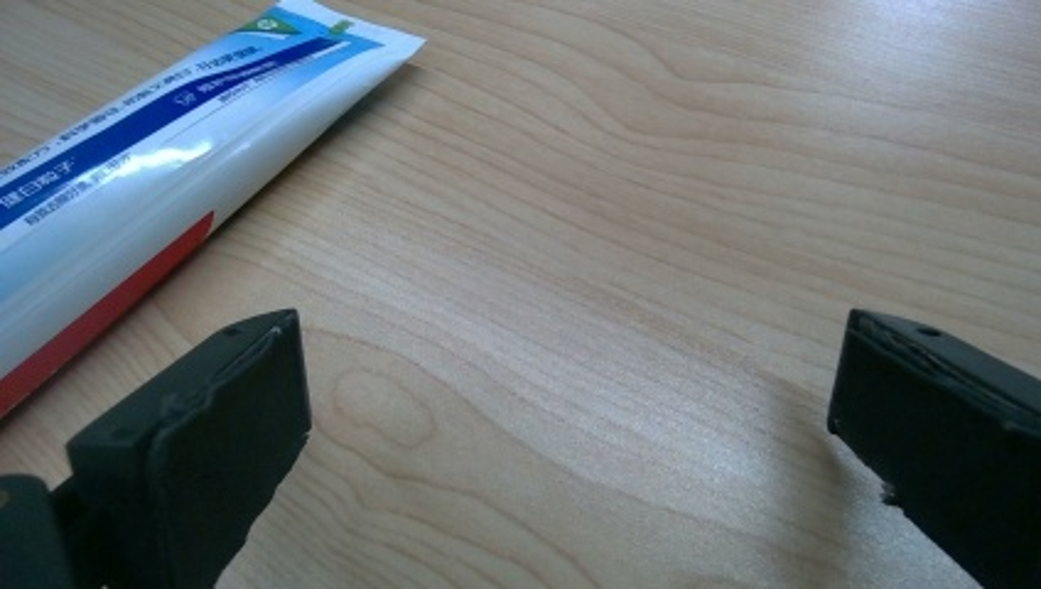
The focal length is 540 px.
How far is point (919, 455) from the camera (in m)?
0.07
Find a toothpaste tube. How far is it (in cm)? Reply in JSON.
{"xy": [121, 192], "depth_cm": 11.7}
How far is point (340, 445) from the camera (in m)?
0.11
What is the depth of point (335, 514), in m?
0.10
